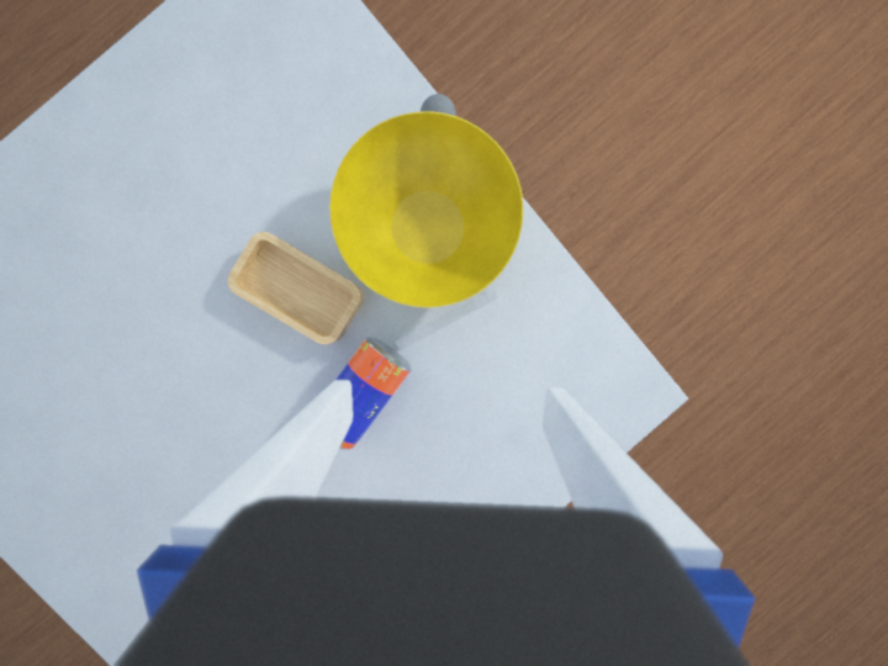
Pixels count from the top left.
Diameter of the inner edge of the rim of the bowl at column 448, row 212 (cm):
20.3
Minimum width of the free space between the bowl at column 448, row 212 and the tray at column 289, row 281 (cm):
3.2
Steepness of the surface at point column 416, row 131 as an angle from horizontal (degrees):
58
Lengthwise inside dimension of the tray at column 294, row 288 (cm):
12.8
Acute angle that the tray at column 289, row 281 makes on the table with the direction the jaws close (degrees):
29
